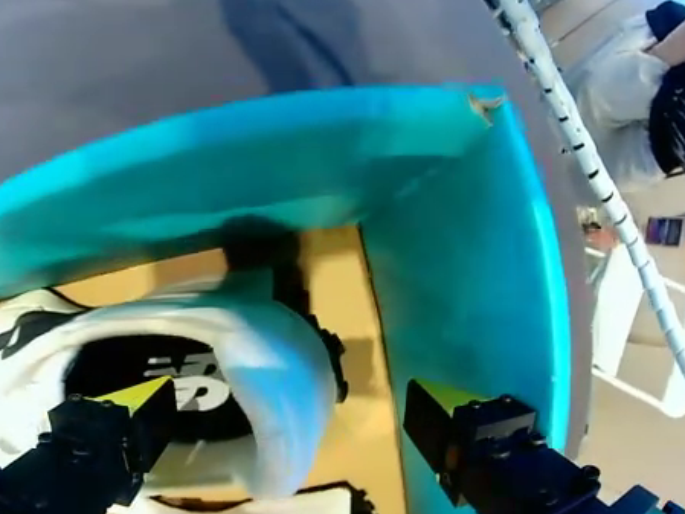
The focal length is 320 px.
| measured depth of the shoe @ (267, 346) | 8 cm |
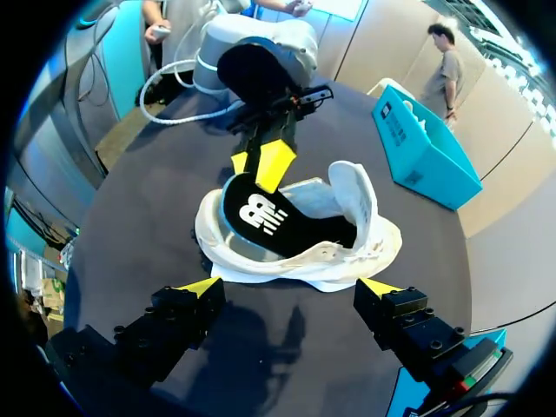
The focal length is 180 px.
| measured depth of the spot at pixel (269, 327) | 20 cm |
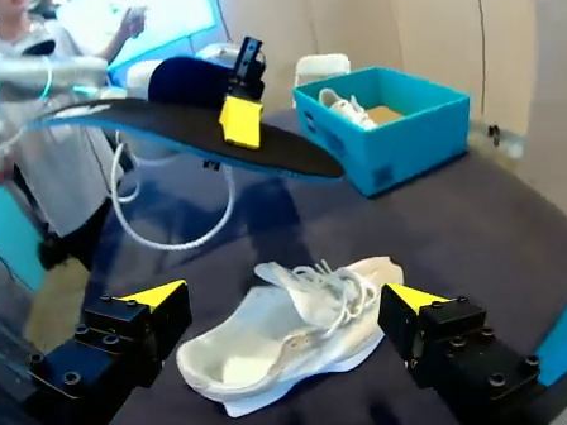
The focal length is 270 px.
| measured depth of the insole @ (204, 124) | 16 cm |
